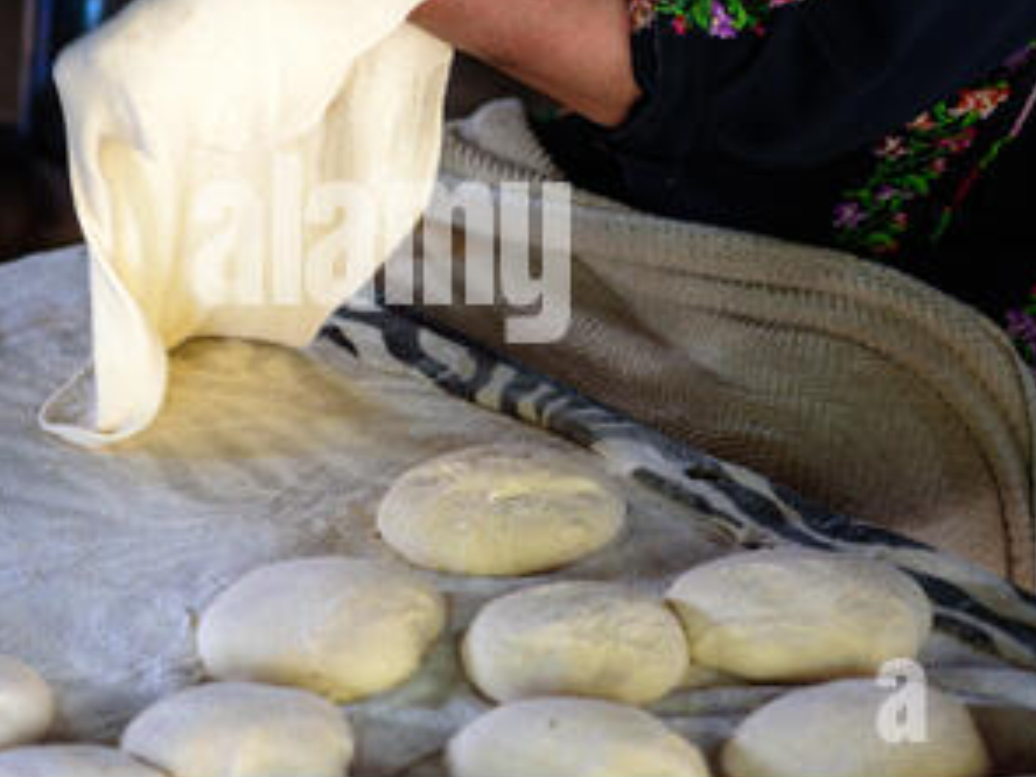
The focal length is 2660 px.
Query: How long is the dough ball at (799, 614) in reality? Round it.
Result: About 11 cm.
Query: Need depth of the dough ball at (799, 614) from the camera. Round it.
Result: About 111 cm from the camera.
